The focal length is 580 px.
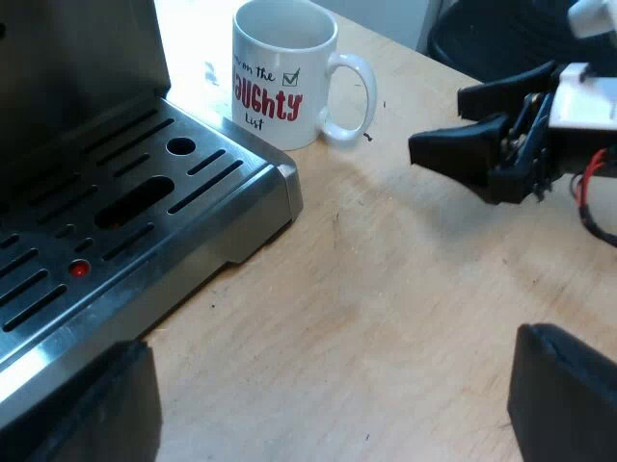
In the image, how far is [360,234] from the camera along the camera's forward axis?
1.437 feet

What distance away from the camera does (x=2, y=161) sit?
352mm

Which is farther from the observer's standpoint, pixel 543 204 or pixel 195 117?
pixel 543 204

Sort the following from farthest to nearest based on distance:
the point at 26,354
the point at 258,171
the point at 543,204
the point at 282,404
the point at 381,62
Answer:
the point at 381,62
the point at 543,204
the point at 258,171
the point at 282,404
the point at 26,354

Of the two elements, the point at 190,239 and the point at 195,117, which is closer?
the point at 190,239

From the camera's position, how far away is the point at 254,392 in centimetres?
34.2

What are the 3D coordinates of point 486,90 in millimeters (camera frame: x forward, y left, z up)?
(440, -127, 116)

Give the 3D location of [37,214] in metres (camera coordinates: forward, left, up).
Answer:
(0.339, 0.160, 0.018)

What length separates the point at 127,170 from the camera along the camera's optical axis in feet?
1.22

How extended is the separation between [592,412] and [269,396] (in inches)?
10.57

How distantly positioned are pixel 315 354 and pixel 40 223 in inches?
7.00

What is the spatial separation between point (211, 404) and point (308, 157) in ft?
0.77

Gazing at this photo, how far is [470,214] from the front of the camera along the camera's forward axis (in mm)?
468

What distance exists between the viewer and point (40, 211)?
0.34 metres

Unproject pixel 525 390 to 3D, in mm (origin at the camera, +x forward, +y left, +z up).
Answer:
(114, -40, -28)

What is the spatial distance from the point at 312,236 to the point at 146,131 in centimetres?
13.7

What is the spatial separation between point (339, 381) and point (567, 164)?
195mm

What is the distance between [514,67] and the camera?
98.4 cm

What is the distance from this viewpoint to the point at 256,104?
1.507ft

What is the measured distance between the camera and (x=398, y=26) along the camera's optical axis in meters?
1.34

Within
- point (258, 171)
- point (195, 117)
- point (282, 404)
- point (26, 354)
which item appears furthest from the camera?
point (195, 117)

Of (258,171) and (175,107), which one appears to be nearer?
(258,171)
